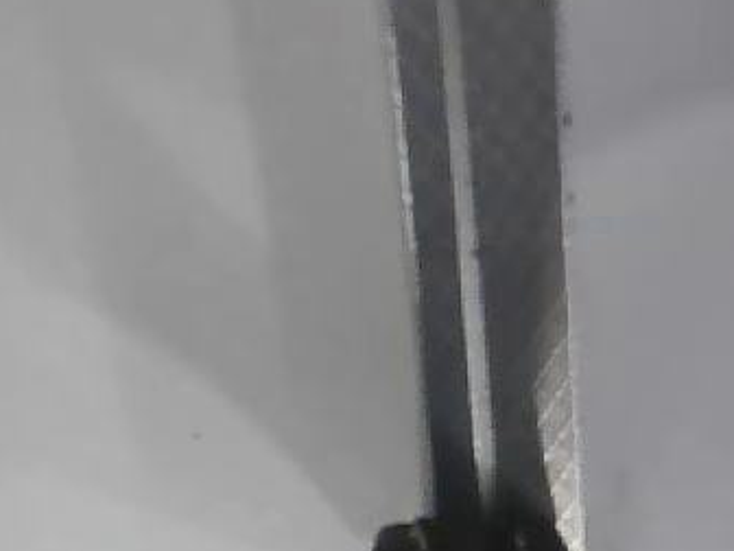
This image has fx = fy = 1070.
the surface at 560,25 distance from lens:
11cm.
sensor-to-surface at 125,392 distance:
12cm.
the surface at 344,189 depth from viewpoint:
11cm.
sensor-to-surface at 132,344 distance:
12cm.
